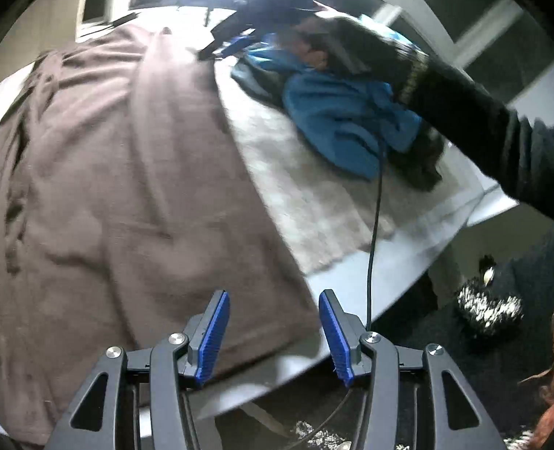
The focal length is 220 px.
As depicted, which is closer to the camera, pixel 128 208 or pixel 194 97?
pixel 128 208

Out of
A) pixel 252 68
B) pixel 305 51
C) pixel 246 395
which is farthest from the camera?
pixel 252 68

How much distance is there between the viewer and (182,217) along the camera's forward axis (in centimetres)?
16.7

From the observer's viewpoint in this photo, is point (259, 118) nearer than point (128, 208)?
No

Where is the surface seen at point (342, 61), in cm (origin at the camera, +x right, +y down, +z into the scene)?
(6.9, -17.2, 18.3)

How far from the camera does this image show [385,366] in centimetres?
5.9

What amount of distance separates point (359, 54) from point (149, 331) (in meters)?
0.306

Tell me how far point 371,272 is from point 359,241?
0.109 ft

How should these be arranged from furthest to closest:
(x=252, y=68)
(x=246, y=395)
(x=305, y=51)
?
(x=252, y=68) → (x=305, y=51) → (x=246, y=395)

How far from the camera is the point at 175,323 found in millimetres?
134

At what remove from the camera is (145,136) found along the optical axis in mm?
185

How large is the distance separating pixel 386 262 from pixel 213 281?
172mm

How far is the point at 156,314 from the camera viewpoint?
0.429 ft

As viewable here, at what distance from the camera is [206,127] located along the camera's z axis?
0.687 ft

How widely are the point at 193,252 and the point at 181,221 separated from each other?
28mm

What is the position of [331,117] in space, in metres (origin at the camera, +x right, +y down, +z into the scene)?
(0.065, -0.130, 0.244)

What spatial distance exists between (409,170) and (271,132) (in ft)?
0.687

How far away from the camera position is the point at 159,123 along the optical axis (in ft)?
0.639

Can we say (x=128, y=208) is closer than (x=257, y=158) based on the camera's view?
Yes

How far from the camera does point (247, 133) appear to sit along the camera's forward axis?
225mm

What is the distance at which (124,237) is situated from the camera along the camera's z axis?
0.145 meters

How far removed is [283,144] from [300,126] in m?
0.031

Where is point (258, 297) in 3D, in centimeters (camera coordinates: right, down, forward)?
(-1.3, 5.4, 16.1)
